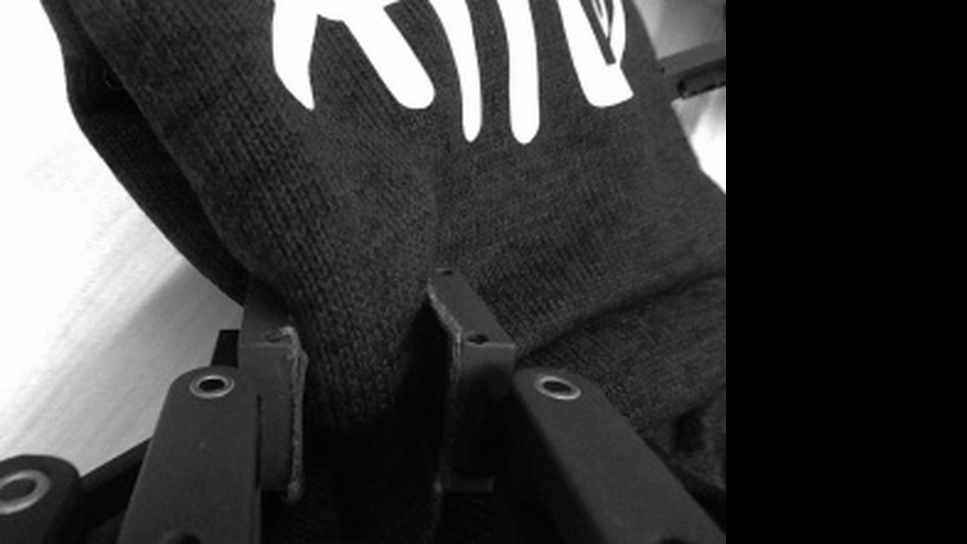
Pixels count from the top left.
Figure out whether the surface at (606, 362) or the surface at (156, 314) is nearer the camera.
surface at (606, 362)

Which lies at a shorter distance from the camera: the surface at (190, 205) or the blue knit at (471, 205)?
surface at (190, 205)

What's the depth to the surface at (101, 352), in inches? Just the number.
5.5

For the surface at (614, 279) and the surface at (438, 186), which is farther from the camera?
surface at (614, 279)

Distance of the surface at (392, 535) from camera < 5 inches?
yep

